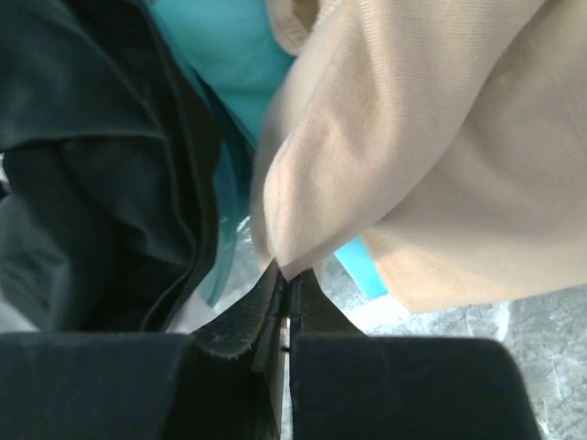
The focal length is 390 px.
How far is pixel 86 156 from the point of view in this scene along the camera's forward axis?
0.14 m

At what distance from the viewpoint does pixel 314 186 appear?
0.12m

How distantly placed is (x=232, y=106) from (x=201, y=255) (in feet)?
0.24

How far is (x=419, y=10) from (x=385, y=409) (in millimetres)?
99

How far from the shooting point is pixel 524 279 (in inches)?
6.27

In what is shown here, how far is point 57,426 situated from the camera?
0.03 m

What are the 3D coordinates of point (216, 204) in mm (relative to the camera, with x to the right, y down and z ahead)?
(-32, -7, 160)

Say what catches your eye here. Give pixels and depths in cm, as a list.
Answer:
- teal t-shirt (220, 44): 17.8 cm
- tan t-shirt (424, 132): 10.8 cm

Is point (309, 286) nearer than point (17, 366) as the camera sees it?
No

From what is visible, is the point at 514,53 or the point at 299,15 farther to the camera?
the point at 299,15

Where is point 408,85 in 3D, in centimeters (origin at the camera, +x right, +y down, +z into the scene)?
(3.1, -3.7, 10.3)

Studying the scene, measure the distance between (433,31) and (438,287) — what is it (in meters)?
0.12

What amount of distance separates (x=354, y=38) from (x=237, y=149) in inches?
3.69

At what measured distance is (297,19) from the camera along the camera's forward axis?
0.16 meters

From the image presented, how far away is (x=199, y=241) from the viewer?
153 millimetres

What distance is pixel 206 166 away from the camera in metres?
0.15

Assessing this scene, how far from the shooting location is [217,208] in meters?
0.16
